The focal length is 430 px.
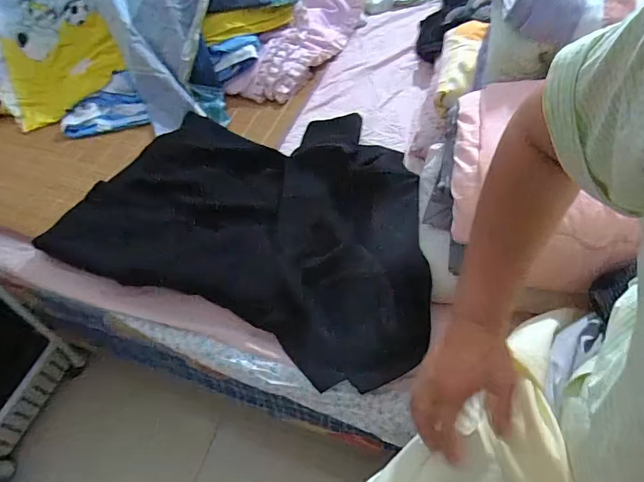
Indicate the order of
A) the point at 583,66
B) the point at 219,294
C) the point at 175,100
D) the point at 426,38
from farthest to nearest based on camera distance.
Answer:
the point at 426,38 → the point at 175,100 → the point at 219,294 → the point at 583,66

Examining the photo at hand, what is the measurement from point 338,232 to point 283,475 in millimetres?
885

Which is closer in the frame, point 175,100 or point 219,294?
point 219,294

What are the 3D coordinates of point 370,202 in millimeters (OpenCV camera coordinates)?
(79, -63, 698)

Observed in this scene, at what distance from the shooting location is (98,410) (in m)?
1.067

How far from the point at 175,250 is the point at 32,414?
57.2 centimetres

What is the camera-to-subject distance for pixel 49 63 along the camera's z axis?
3.326ft

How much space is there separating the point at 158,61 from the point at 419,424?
34.43 inches

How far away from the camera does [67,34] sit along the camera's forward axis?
1.009m

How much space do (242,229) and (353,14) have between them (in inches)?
28.49

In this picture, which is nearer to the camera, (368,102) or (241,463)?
(368,102)

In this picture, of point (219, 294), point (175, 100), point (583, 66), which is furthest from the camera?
point (175, 100)

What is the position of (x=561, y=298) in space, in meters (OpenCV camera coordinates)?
(0.314, 0.076, 0.567)

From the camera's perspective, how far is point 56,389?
0.992 meters

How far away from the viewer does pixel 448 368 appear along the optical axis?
41.7 cm

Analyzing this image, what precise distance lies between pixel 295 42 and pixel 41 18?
1.943 feet

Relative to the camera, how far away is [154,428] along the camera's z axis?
1.140 m

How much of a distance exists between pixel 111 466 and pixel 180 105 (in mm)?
881

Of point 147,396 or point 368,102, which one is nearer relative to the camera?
point 368,102

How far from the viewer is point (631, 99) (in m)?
0.230

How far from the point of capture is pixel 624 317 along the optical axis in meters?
0.376

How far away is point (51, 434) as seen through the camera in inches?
38.89

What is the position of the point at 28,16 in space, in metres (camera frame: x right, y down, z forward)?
(-0.678, -0.519, 0.998)
